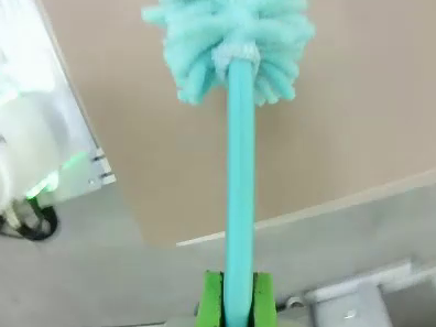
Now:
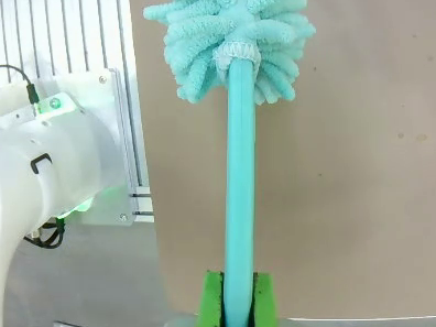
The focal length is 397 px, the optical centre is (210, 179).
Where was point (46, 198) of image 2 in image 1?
[6, 174]
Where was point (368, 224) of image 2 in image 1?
[308, 106]
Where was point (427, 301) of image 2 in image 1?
[398, 171]
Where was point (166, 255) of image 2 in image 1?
[130, 196]
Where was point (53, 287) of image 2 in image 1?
[68, 297]
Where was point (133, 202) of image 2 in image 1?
[96, 165]
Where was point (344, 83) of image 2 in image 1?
out of view
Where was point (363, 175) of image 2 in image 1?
hidden
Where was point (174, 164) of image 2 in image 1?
[109, 104]
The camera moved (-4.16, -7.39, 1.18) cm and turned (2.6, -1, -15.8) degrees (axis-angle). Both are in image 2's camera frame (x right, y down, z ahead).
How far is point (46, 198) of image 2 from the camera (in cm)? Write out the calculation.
In image 1: (6, 174)
Lens distortion: too large to triangulate
Estimated depth ~ 42.4 cm
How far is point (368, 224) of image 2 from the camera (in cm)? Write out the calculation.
In image 1: (308, 106)
Lens distortion: too large to triangulate
Estimated depth ~ 39.2 cm
